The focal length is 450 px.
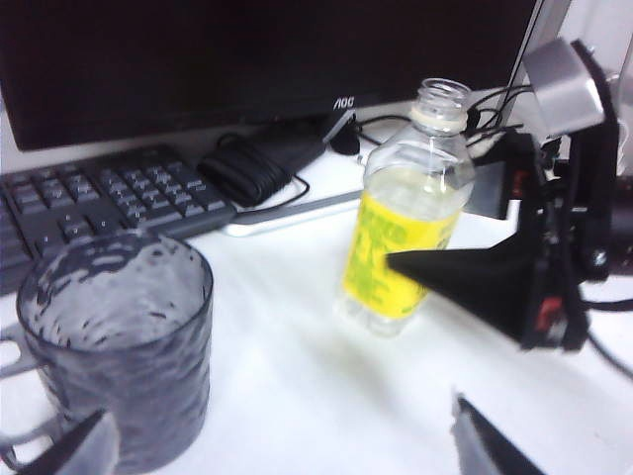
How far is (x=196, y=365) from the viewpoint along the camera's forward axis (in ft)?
0.68

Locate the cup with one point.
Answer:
(120, 346)

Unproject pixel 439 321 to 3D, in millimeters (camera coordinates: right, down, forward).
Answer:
(87, 63, 341)

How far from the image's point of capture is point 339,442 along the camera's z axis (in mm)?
251

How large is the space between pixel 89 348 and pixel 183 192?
16.4 centimetres

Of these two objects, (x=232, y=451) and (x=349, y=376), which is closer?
(x=232, y=451)

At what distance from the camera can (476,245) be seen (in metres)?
0.43

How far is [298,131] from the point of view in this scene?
49.7 centimetres

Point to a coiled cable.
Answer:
(252, 163)

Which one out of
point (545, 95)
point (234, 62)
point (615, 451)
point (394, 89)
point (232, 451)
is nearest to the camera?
point (545, 95)

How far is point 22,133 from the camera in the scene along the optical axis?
0.966 ft

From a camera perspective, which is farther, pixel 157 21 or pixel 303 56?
pixel 303 56

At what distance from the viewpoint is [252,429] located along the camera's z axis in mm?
250

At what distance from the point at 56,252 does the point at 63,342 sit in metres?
0.05

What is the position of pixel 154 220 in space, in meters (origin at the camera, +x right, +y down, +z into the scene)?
(-0.131, -0.014, 0.346)

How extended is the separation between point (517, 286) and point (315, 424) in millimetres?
135

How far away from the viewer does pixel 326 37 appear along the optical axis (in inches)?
14.85

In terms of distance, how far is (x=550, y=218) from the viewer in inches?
8.97

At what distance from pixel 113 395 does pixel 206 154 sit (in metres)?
0.28
